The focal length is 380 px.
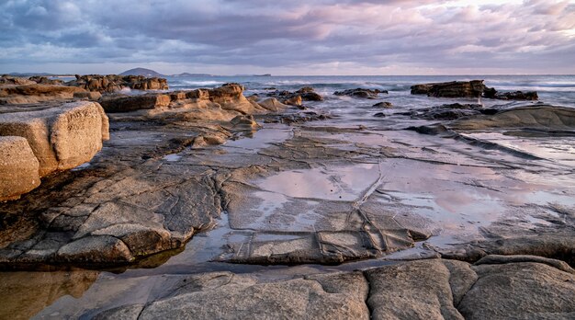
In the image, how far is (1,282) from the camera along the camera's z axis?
9.30ft

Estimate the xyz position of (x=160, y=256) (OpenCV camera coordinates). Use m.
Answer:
(-1.10, 0.83, 3.31)

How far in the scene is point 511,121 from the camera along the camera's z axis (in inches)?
449

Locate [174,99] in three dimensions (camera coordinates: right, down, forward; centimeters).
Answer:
(-379, -201, 1279)

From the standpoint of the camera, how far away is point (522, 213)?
424 cm

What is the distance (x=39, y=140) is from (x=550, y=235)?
5126 millimetres

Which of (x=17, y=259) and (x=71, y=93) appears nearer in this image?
(x=17, y=259)

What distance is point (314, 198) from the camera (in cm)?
470

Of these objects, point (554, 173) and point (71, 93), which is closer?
point (554, 173)

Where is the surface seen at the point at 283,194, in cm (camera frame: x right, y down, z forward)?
(-5, 44, 487)

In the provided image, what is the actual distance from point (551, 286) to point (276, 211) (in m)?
2.68

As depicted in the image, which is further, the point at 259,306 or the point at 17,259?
the point at 17,259

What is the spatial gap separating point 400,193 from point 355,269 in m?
2.11

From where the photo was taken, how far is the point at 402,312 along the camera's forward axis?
82.4 inches

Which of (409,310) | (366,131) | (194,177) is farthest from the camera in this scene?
(366,131)

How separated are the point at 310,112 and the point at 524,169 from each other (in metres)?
10.5

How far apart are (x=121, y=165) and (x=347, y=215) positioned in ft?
11.5

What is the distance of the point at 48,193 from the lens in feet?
13.8

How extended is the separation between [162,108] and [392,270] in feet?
35.0

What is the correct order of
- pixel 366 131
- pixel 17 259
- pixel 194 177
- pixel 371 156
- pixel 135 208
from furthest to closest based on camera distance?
pixel 366 131 → pixel 371 156 → pixel 194 177 → pixel 135 208 → pixel 17 259

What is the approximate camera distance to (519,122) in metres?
11.2

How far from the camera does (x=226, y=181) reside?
203 inches

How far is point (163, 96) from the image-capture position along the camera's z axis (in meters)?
12.2
